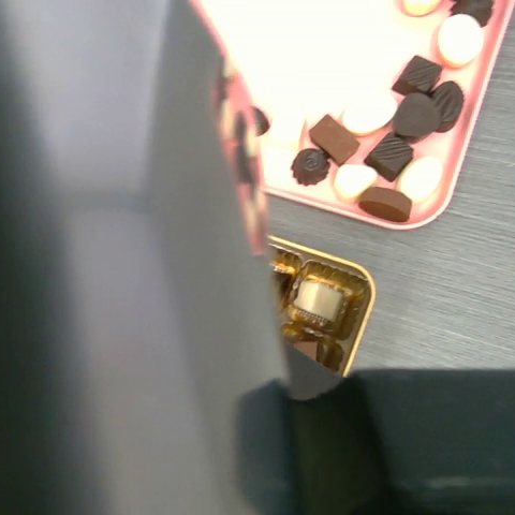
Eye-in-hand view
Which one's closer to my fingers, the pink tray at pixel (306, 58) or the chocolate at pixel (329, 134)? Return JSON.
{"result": "chocolate"}
